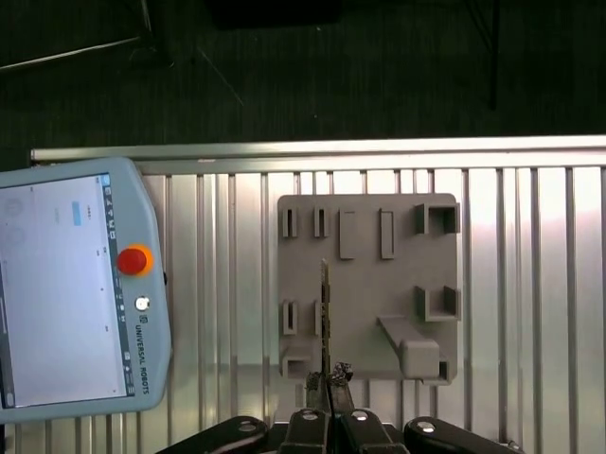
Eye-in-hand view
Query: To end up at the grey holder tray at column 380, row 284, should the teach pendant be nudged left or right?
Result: right
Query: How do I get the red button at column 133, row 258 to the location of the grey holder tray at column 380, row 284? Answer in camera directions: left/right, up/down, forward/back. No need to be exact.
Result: 27 cm to the right, 3 cm down and 3 cm forward
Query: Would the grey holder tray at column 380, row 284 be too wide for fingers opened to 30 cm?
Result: no
